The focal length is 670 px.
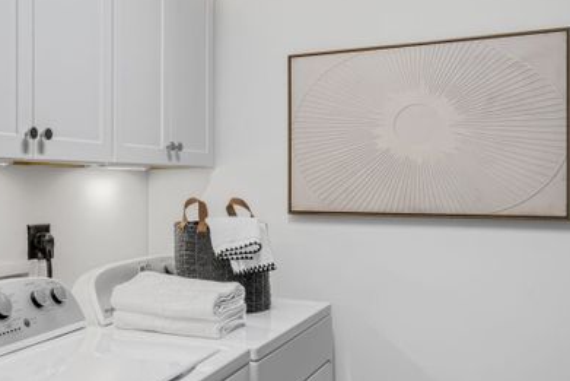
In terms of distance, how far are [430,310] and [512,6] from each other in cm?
105

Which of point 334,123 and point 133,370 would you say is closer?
point 133,370

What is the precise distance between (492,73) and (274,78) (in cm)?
75

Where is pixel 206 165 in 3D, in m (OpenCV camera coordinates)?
(-0.31, -0.10, 2.62)

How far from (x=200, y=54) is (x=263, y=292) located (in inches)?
36.6

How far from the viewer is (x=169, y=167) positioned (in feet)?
7.95

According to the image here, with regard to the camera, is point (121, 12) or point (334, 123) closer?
point (121, 12)

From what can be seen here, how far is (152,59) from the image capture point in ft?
7.16

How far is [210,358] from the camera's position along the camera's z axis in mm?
1718

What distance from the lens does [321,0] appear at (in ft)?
8.52

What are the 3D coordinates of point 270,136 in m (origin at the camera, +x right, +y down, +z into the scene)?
(-0.07, -0.21, 2.66)

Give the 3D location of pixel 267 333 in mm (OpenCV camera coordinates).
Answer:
(-58, 418, 2003)

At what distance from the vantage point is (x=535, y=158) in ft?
7.80

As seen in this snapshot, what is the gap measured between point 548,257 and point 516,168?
304mm

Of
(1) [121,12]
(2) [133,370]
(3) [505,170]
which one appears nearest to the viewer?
(2) [133,370]

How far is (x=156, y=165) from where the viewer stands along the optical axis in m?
2.25

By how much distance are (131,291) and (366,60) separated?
1182mm

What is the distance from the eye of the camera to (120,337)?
190cm

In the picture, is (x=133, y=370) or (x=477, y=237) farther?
(x=477, y=237)

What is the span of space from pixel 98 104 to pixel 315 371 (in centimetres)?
117

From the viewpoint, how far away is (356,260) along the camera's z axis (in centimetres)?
258

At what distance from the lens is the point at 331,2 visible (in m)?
2.59

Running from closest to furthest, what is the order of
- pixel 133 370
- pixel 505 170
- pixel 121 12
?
pixel 133 370 < pixel 121 12 < pixel 505 170
